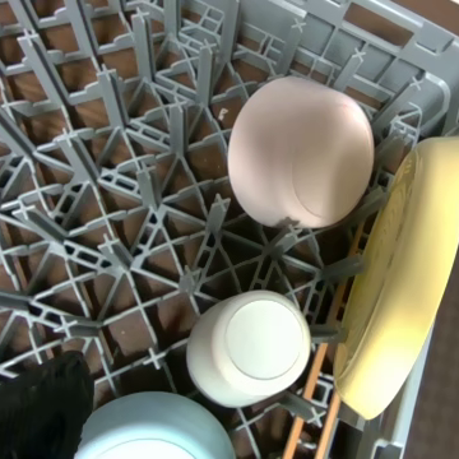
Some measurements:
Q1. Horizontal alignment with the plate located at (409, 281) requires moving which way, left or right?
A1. right

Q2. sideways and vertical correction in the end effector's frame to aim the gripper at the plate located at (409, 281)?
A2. right: 6 centimeters; down: 3 centimeters

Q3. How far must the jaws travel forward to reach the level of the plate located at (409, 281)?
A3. 9 centimeters

